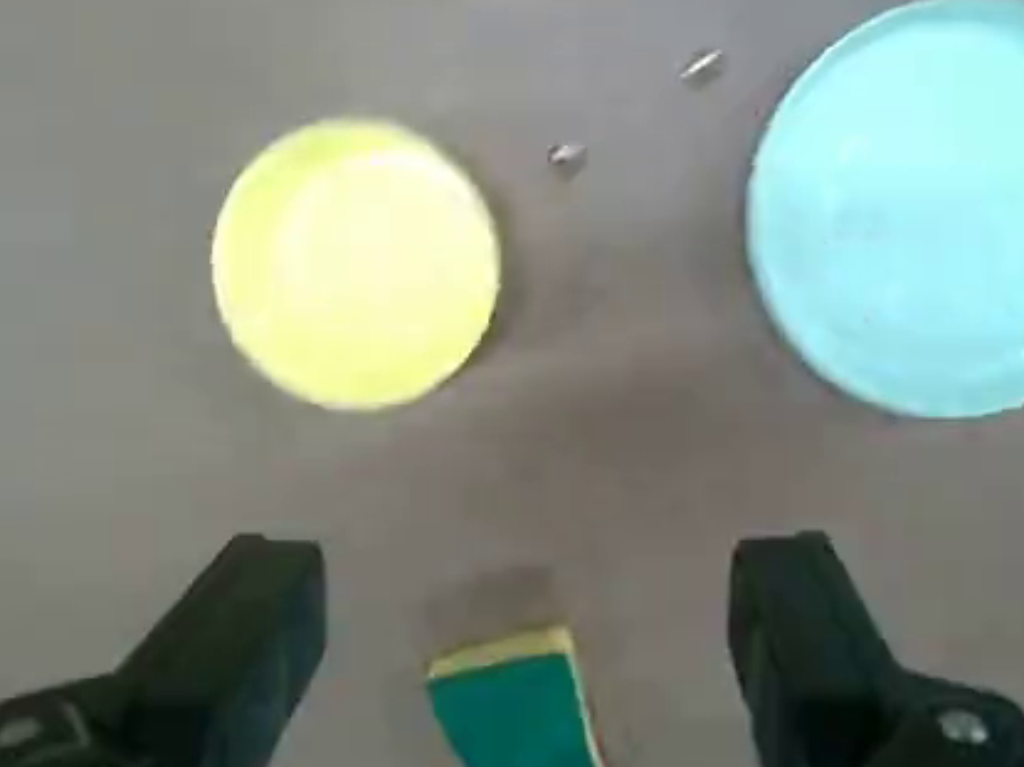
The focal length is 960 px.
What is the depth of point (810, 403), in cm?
44.4
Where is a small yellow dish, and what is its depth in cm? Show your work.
Pixel: (354, 262)
Edges: (252, 162), (459, 369)
Span in the image = √((459 − 252)² + (369 − 162)²) = 293 px
Real span ≈ 12.4 cm
Depth = focal length × real span ÷ span in the image = 960 × 12.4 ÷ 293 = 40.6 cm
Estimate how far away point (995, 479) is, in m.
0.45
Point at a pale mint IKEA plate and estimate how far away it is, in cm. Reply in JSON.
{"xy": [963, 200], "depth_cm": 42.8}
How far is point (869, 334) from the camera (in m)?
0.43
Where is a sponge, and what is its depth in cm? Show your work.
Pixel: (526, 738)
Edges: (461, 761), (592, 728)
Span in the image = √((592 − 461)² + (761 − 728)²) = 135 px
Real span ≈ 6.4 cm
Depth = focal length × real span ÷ span in the image = 960 × 6.4 ÷ 135 = 45.5 cm
